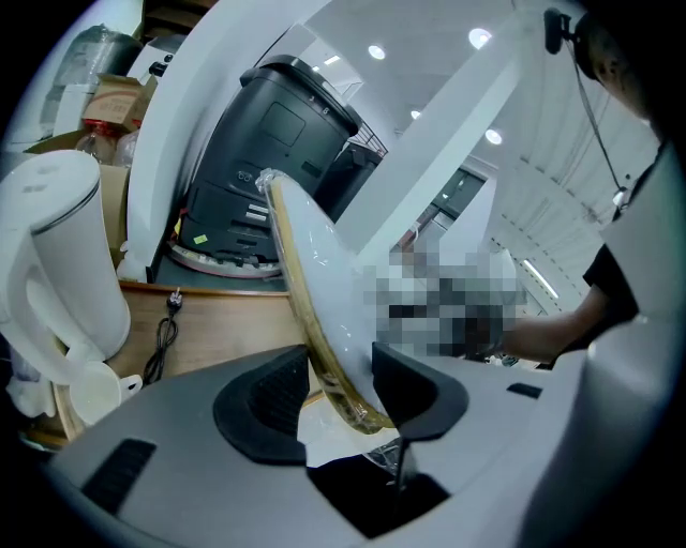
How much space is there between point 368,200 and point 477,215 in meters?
5.629

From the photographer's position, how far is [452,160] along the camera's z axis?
557 millimetres

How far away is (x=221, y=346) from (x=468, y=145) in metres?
1.150

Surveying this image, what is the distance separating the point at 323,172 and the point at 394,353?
85.1cm

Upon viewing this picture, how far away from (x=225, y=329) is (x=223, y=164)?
591 mm

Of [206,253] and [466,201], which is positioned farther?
[466,201]

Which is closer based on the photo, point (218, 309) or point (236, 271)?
point (218, 309)

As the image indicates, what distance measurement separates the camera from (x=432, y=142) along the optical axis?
1.705 ft

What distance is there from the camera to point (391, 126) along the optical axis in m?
4.614

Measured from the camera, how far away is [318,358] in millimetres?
93

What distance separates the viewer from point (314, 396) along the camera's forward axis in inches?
11.52

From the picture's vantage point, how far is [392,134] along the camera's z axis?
15.836 ft

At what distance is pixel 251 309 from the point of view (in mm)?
355

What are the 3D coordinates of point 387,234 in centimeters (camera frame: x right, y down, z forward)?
(20.9, -15.7, 70.5)

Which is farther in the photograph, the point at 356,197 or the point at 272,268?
the point at 272,268

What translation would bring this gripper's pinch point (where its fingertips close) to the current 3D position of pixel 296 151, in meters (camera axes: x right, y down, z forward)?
(-0.194, -0.548, 0.464)

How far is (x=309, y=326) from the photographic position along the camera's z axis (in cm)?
9.5

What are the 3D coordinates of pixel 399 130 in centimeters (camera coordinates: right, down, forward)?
(218.5, -526.3, 475.5)

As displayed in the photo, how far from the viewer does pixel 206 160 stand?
45.0cm

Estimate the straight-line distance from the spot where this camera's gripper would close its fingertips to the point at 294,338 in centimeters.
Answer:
31.8

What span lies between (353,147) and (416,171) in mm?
608

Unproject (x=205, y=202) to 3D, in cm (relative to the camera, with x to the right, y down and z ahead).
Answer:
(-55.5, -27.4, 51.8)

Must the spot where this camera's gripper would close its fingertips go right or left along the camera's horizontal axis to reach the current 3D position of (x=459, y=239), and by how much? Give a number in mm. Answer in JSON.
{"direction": "right", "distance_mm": 3757}

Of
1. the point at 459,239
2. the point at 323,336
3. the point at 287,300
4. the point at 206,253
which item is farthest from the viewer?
the point at 459,239

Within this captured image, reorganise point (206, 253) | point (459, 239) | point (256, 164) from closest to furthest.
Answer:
1. point (256, 164)
2. point (206, 253)
3. point (459, 239)

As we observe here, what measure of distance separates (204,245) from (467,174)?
7523mm

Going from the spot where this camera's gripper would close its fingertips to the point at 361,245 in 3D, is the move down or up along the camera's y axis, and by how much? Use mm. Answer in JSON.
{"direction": "up", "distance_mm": 159}
